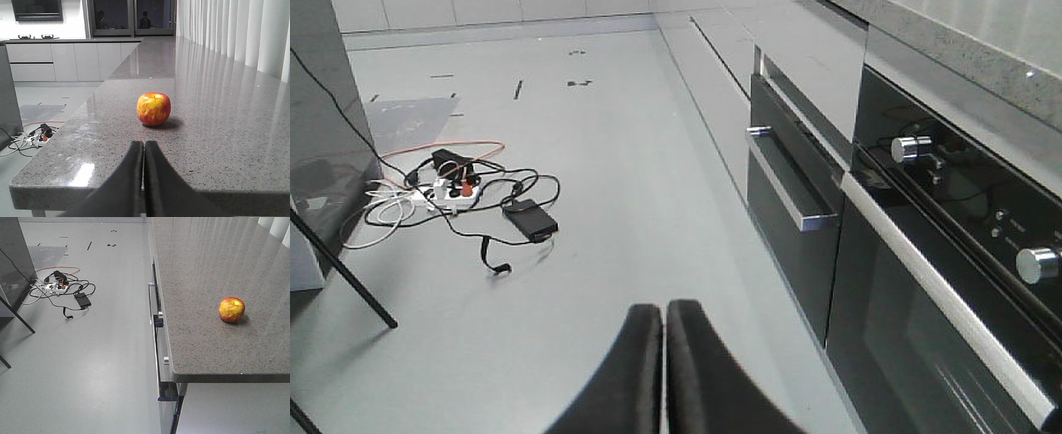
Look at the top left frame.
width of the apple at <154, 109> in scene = 6.9 cm
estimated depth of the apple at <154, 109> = 43.7 cm
